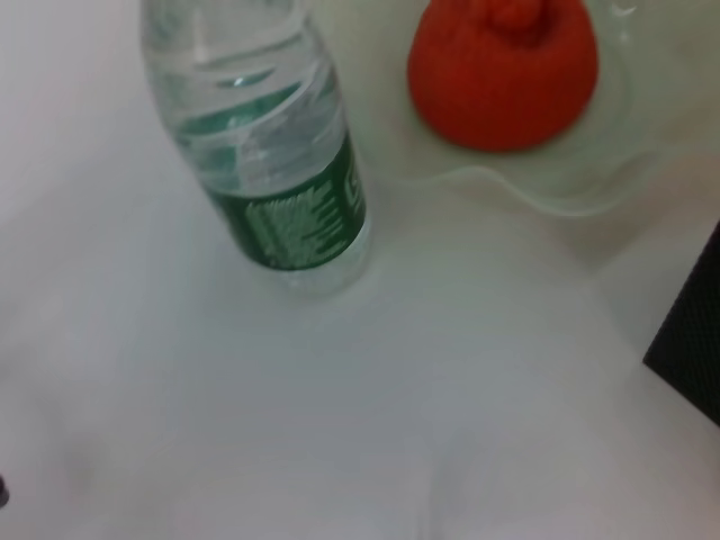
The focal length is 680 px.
The bottle at (288, 181) or the fruit plate at (564, 197): which one is farther away from the camera? Tell me briefly.

The fruit plate.

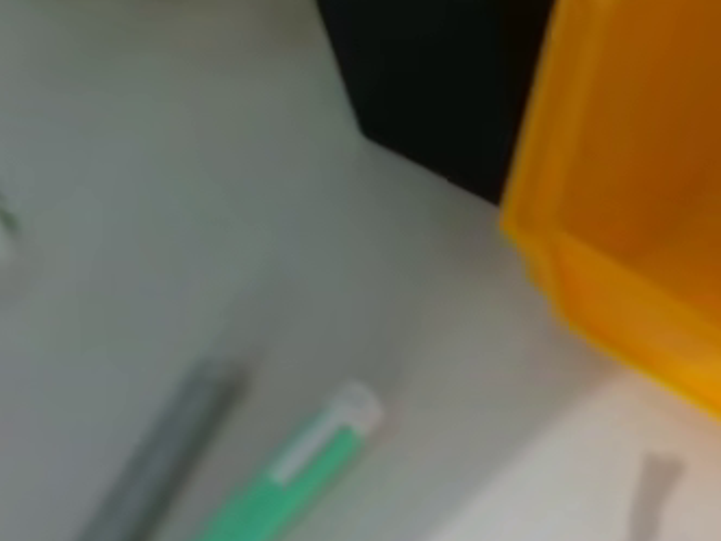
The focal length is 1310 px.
Point (719, 307) or point (153, 131): which one is farther away from the camera? Tell me briefly.

Point (153, 131).

